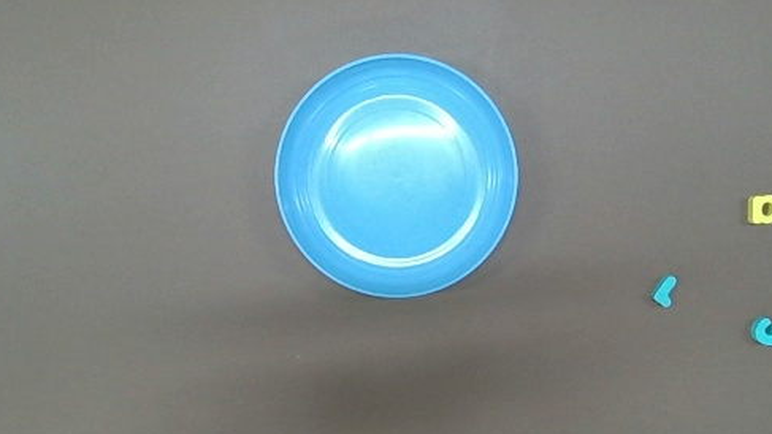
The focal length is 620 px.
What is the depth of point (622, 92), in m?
0.513
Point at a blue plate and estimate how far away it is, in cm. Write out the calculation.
Location: (397, 167)
Edges: (342, 69), (450, 284)
Span in the image = √((450 - 342)² + (284 - 69)²) = 241 px
Physical span ≈ 19.7 cm
Distance from the camera = focal length · physical span / span in the image = 620 · 19.7 / 241 = 50.7 cm
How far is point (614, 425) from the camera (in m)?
0.545
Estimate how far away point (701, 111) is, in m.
0.514
